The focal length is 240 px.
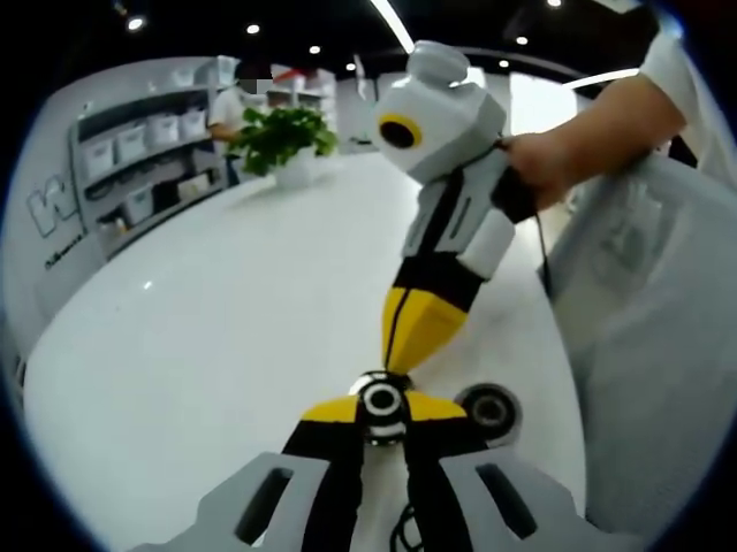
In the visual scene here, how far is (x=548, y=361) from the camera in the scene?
14.5 cm

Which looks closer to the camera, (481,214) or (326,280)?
(481,214)

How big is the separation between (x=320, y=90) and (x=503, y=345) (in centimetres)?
444.3

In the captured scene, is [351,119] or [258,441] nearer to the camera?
[258,441]

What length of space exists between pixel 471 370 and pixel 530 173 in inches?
5.60

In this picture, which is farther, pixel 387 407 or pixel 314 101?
pixel 314 101

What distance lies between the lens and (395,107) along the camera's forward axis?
0.111 m

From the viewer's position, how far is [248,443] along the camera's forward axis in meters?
0.112

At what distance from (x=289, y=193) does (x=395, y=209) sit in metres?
0.388

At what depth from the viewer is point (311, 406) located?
13.8 cm

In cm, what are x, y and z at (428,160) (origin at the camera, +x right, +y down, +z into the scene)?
(3.2, -7.5, 13.6)

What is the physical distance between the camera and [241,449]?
0.355 feet

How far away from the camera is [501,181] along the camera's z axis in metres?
0.103

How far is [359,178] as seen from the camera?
735 millimetres

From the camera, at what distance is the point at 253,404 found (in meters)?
0.137

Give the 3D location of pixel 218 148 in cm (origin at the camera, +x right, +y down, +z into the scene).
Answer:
(-146.1, -123.4, 166.5)

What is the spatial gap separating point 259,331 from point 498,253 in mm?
193
